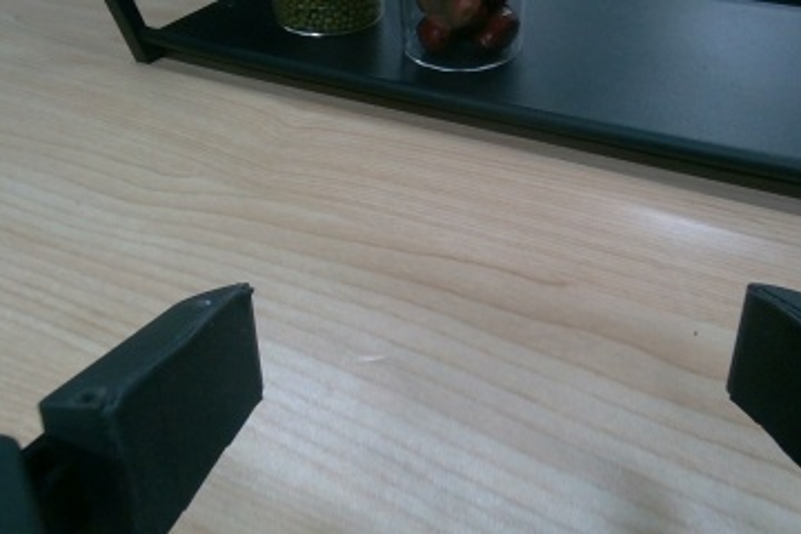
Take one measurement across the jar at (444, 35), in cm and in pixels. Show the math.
Actual span ≈ 5.9 cm
Edge pixels: (403, 35), (521, 35)
Span in pixels = 521 - 403 = 118 px
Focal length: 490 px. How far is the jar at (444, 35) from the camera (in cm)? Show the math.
Distance from the camera = focal length * actual span / span in pixels = 490 * 5.9 / 118 = 24.5 cm
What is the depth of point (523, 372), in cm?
13.4
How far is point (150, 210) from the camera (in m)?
0.184
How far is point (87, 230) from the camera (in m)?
0.177
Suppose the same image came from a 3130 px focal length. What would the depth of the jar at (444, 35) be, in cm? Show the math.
Distance from the camera = focal length * actual span / span in pixels = 3130 * 5.9 / 118 = 156.5 cm
